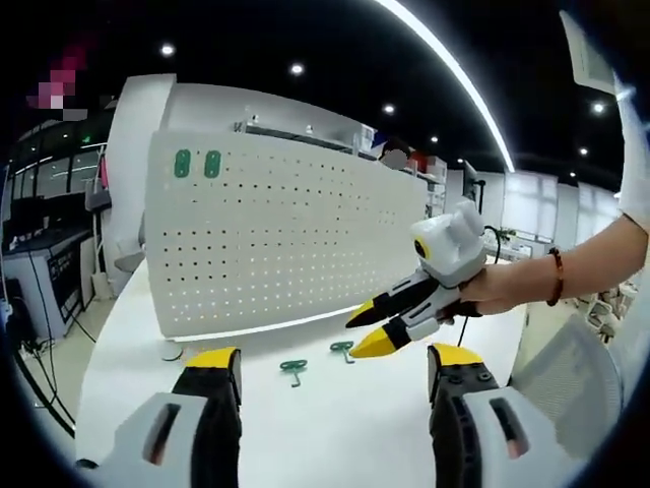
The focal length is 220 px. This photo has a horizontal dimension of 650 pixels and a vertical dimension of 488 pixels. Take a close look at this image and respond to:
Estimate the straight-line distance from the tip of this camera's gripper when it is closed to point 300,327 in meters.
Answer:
0.341

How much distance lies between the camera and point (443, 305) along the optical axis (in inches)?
7.60

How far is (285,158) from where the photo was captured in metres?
0.354

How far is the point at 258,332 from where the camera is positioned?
394 millimetres

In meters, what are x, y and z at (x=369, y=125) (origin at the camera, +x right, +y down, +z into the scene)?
(0.712, -2.281, 3.461)

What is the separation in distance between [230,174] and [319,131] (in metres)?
3.119

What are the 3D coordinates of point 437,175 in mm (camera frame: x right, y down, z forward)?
(2522, -1742, 4426)

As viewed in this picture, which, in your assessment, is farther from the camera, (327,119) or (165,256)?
(327,119)

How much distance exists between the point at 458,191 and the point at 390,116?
2741 mm

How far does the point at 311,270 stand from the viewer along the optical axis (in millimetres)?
443

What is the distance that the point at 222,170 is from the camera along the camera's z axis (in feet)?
0.979

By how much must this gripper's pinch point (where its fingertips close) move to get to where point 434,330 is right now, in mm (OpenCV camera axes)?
(110, 34, 68)

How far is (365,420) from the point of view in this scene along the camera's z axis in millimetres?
216

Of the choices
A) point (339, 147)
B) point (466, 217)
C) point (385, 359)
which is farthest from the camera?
point (339, 147)

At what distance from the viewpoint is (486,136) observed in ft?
9.909

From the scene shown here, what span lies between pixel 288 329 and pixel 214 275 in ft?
0.628

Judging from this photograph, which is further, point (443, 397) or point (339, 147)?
point (339, 147)

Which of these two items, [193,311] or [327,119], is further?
[327,119]

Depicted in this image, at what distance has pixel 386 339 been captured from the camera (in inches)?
7.95

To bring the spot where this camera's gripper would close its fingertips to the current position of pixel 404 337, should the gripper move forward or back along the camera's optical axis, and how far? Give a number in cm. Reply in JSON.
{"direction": "forward", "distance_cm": 7.6}

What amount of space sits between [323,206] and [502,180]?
20.471ft

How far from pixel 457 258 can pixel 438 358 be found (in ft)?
0.423

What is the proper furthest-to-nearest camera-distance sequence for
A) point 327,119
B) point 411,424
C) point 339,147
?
1. point 327,119
2. point 339,147
3. point 411,424

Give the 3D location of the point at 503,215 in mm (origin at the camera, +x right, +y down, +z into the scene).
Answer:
(4585, -903, 4292)

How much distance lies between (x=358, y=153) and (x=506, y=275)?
9.219 feet

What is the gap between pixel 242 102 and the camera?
2.166 metres

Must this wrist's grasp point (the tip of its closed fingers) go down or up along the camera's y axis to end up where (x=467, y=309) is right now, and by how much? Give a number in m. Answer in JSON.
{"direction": "down", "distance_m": 0.026}
